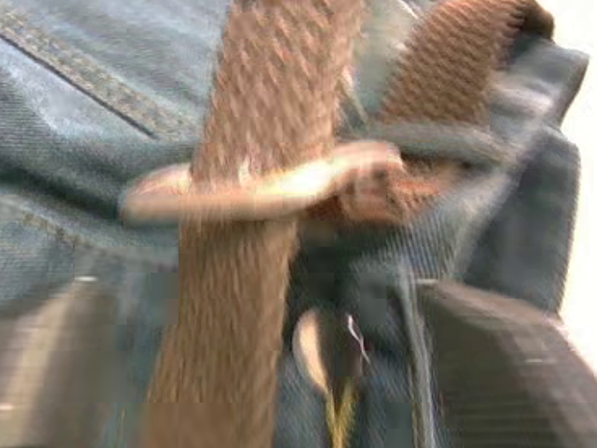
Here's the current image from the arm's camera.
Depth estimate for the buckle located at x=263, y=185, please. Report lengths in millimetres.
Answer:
approximately 86 mm
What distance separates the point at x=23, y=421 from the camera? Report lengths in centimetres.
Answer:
approximately 5.8 cm
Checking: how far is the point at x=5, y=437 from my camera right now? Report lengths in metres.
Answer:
approximately 0.057 m
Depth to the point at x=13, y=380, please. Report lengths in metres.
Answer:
approximately 0.063 m
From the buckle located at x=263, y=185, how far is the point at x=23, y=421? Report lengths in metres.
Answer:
approximately 0.043 m
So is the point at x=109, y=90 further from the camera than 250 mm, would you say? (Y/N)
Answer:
N
